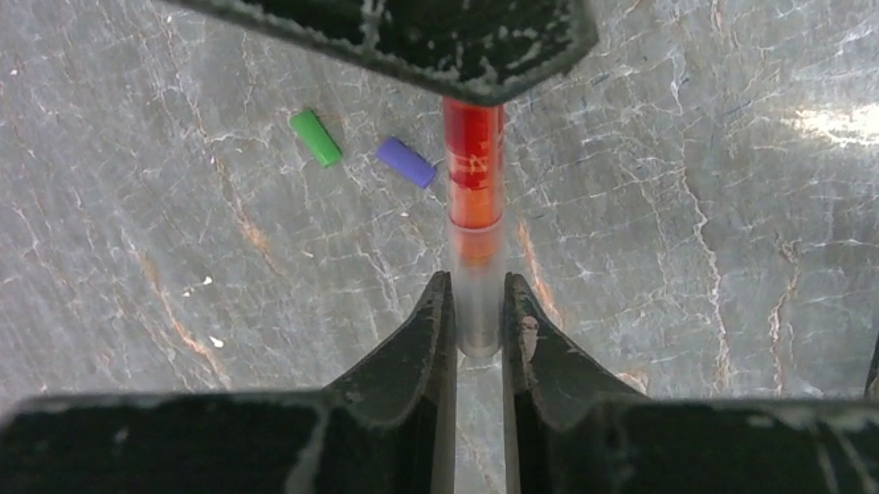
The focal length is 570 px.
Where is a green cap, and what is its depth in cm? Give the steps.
Pixel: (306, 125)
Endpoints: (297, 114), (334, 161)
Size in the image = sqrt((334 - 297)**2 + (161 - 114)**2) = 60 px
Real size ~ 3.0 cm
Distance from the camera = focal length * real size / size in the image = 570 * 3.0 / 60 = 28.5 cm
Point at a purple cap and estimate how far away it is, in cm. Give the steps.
Pixel: (404, 160)
Endpoints: (381, 144), (431, 180)
Size in the image = sqrt((431 - 381)**2 + (180 - 144)**2) = 62 px
Real size ~ 3.1 cm
Distance from the camera = focal length * real size / size in the image = 570 * 3.1 / 62 = 28.5 cm
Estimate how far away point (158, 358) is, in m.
0.41
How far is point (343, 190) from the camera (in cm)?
31.5
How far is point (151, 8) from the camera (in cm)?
31.2
